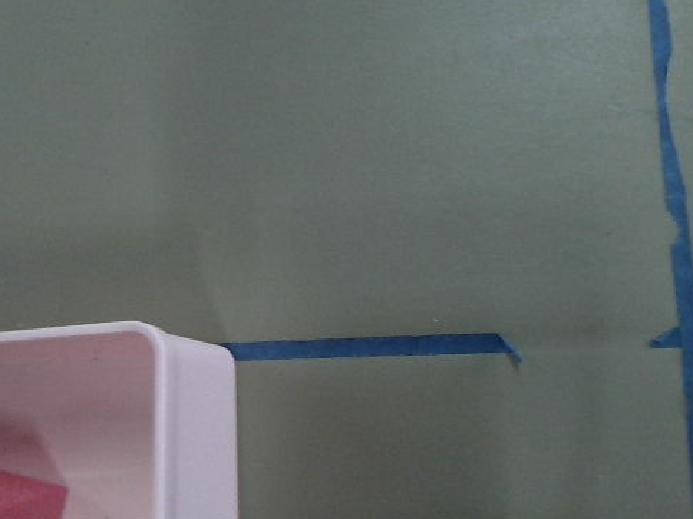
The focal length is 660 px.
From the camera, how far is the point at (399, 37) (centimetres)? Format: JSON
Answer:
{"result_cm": 35.8}
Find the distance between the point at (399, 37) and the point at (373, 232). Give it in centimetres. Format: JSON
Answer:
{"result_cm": 10.9}
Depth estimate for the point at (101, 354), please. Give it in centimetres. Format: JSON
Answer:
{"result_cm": 35.7}
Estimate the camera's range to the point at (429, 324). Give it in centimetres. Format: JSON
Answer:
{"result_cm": 33.7}
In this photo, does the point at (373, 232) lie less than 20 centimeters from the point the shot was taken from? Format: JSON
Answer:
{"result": false}
